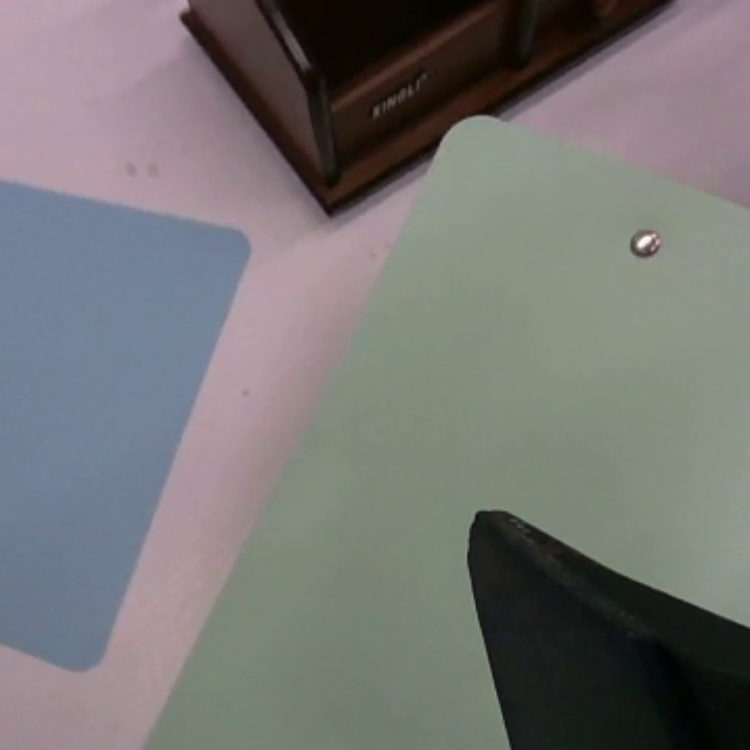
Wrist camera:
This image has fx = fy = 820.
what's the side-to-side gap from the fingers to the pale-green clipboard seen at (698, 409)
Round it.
0.14 m to the right
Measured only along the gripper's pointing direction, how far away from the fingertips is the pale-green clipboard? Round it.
Approx. 0.08 m
